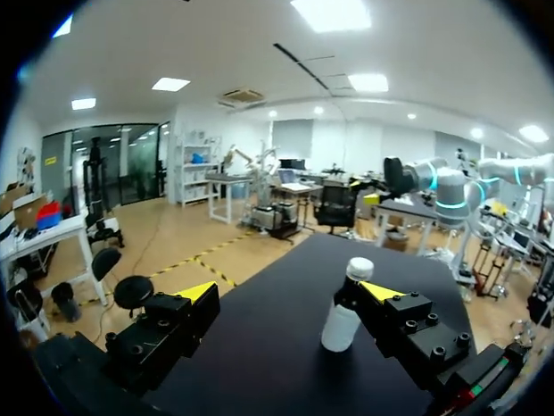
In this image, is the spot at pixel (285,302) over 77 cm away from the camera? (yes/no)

No.

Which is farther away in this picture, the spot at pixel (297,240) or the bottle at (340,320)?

The spot at pixel (297,240).

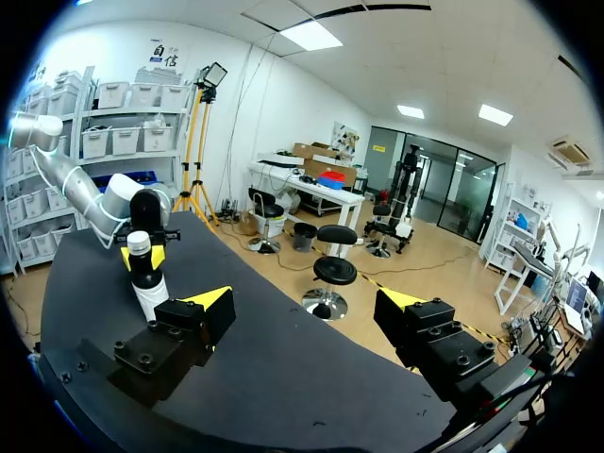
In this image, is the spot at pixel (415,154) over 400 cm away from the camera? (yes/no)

No.

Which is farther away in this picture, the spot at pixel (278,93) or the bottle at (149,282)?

The spot at pixel (278,93).

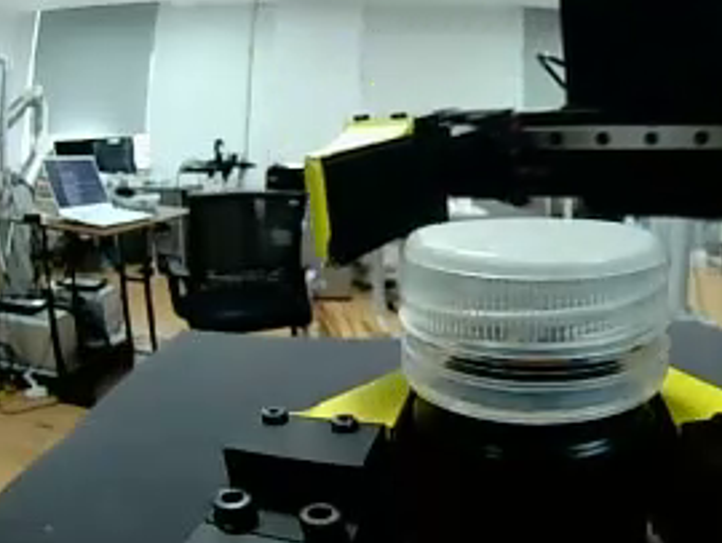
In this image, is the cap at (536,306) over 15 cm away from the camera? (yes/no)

No.

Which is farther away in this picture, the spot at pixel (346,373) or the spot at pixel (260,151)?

The spot at pixel (260,151).

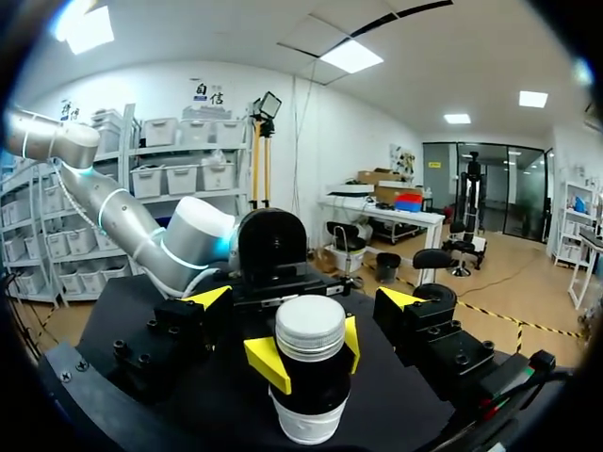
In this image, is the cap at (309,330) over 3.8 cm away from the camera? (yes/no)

Yes.

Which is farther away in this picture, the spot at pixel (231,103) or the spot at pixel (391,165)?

The spot at pixel (391,165).

